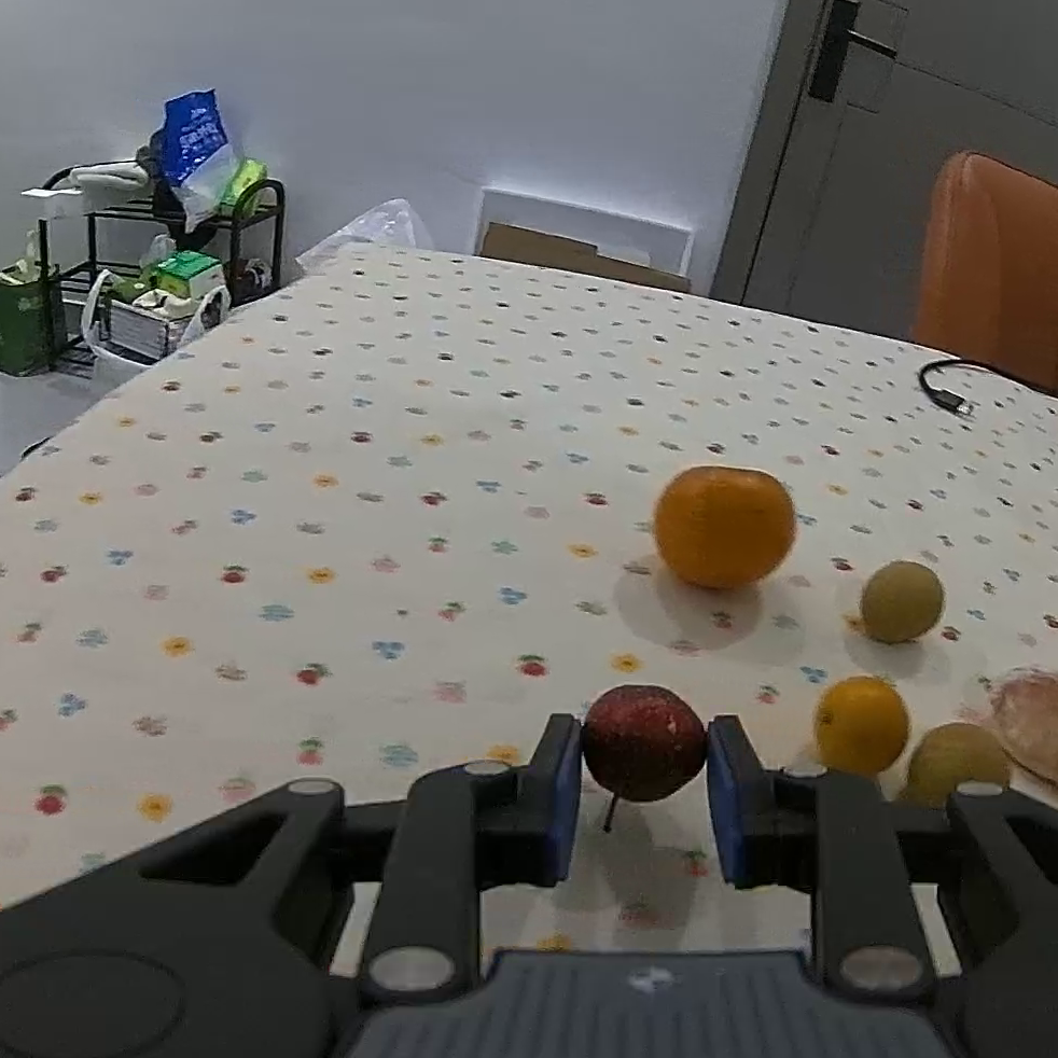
Query: Looking at the picture, what's the actual width of the small orange fruit @ (x=720, y=523)?
Result: about 4.3cm
Query: the depth at the greenish fruit @ (x=905, y=596)?
Result: about 24.0cm
Query: What's the as-the-crow-flies distance from the small orange fruit @ (x=720, y=523) to the greenish fruit @ (x=905, y=596)?
Result: about 6.3cm
Query: Could you estimate how far the small orange fruit @ (x=720, y=523) is from the camera?
Result: about 23.3cm
